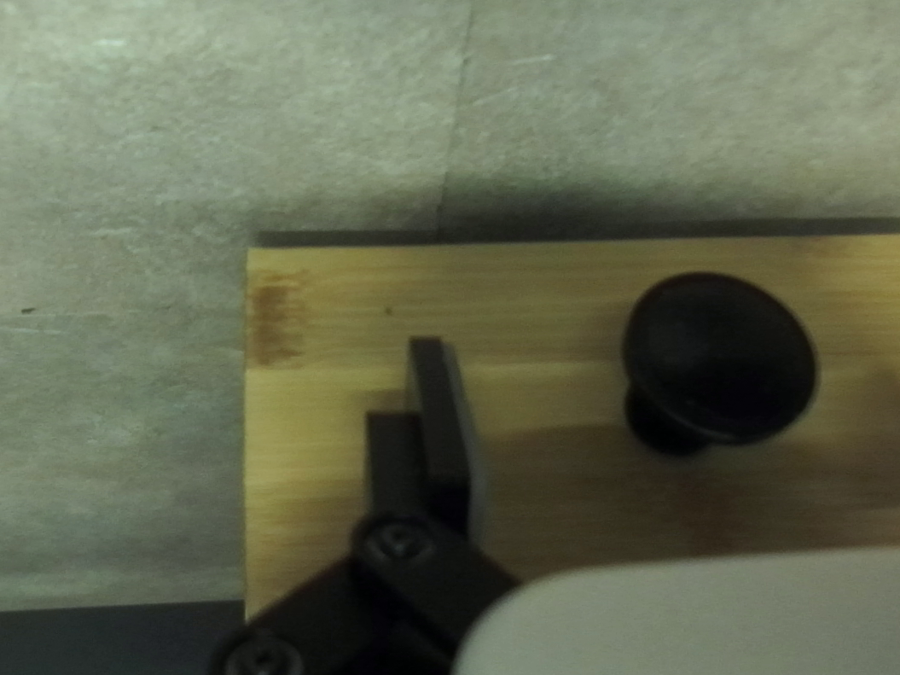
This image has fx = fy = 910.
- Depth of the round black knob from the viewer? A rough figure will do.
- 6 inches
